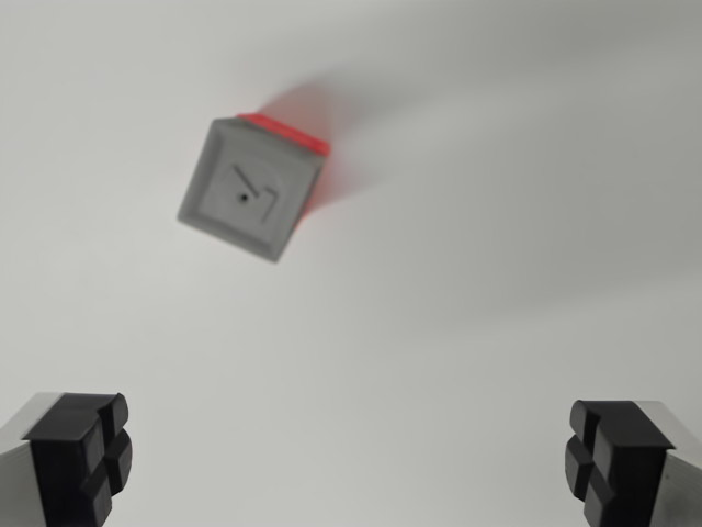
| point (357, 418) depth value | 43 cm |
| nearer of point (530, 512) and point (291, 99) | Point (291, 99) |
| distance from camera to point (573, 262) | 39 cm |
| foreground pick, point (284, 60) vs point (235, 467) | Point (284, 60) |
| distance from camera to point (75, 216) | 39 cm |
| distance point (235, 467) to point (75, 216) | 22 cm |
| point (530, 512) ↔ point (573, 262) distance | 21 cm |
